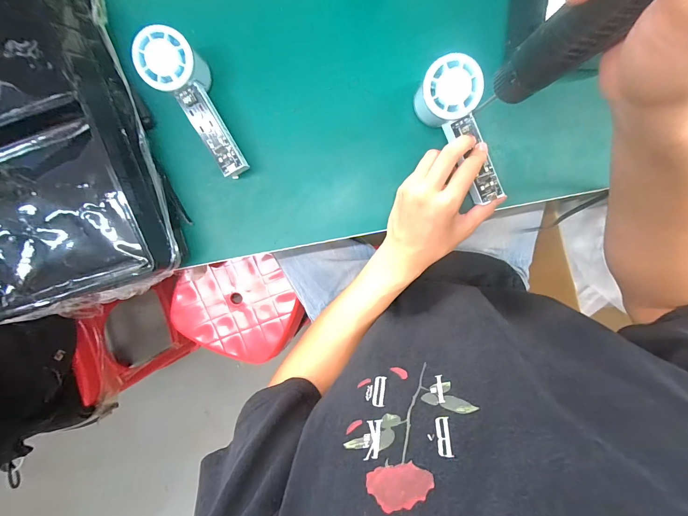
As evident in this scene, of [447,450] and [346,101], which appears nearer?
[447,450]

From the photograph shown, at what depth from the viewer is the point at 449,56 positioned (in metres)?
0.310

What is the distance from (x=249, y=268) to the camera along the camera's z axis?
28.15 inches

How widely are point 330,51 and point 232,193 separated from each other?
0.657ft

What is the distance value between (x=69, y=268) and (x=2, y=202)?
0.100 metres

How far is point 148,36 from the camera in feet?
1.037

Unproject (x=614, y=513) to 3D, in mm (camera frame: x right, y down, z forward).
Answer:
(125, 118, 149)

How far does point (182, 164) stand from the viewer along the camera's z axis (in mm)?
389

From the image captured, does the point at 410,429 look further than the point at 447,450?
Yes

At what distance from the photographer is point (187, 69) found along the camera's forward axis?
32.6cm

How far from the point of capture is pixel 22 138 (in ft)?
1.166

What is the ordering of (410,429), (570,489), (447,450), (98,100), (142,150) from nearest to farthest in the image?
(570,489) → (447,450) → (410,429) → (98,100) → (142,150)

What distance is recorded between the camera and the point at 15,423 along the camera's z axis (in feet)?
2.116

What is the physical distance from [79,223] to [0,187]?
0.320 ft

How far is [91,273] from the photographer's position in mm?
370

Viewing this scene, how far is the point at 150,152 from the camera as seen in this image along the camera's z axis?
14.46 inches

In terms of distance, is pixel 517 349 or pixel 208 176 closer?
pixel 517 349

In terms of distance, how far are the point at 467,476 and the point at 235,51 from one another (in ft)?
1.479

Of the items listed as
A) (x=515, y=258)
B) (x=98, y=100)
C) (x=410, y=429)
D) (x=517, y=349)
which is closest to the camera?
(x=410, y=429)

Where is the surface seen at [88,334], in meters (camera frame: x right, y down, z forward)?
(-0.609, 0.183, 0.767)

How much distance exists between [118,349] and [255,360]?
2.711 ft

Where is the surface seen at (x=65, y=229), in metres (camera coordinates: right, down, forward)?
(-0.310, -0.032, 0.358)

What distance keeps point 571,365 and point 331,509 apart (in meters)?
0.209
